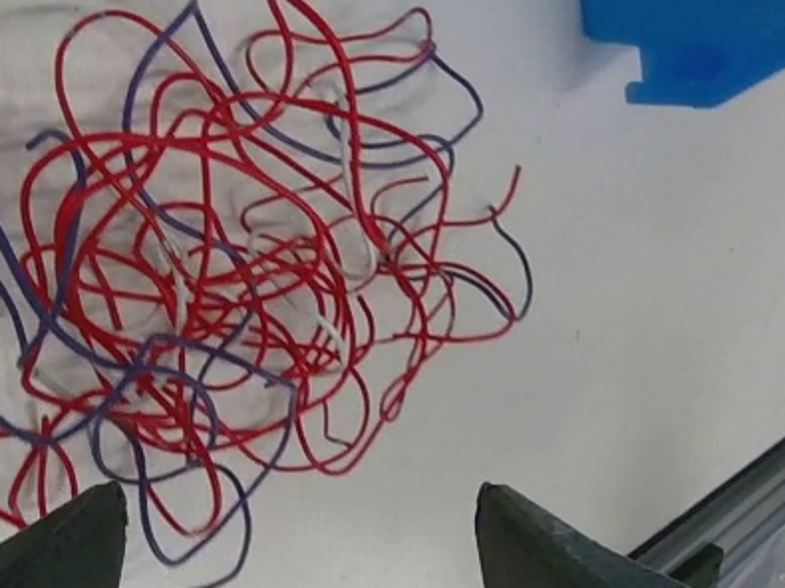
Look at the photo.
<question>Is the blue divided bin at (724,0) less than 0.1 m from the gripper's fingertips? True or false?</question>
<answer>False.</answer>
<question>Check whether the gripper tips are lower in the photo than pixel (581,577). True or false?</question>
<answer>False.</answer>
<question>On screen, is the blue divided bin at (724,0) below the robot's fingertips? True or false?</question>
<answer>False.</answer>
